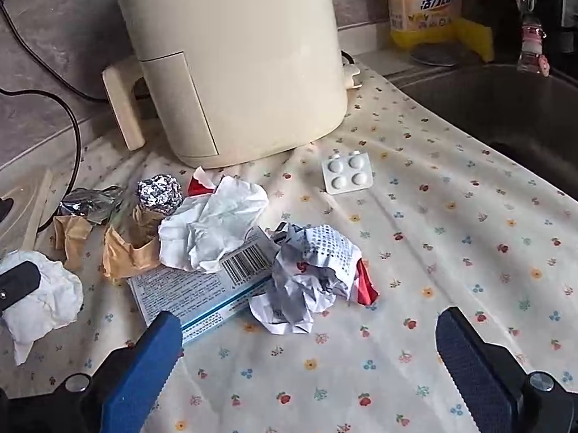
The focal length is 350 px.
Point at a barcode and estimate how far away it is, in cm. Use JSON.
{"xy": [247, 263], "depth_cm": 23.1}
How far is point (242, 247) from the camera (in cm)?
24.1
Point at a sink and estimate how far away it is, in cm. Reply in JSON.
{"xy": [535, 127], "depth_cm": 48.3}
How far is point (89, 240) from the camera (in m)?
0.315
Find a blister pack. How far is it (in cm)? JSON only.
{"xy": [347, 173], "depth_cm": 29.6}
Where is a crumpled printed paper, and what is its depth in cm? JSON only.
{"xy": [311, 277], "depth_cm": 18.8}
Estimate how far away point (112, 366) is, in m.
0.077
